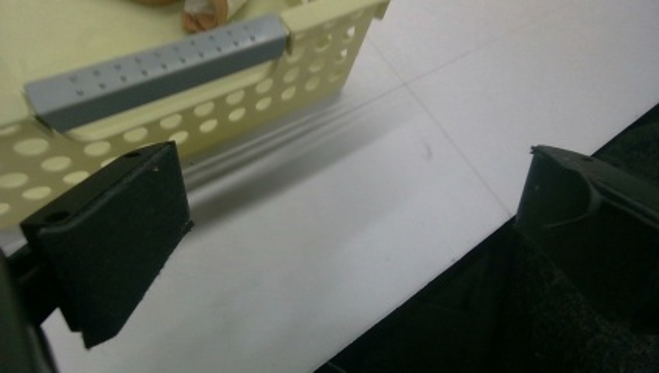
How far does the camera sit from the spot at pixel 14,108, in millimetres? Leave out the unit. 94
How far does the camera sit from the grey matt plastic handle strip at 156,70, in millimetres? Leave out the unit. 100
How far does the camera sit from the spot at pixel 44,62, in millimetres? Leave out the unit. 183
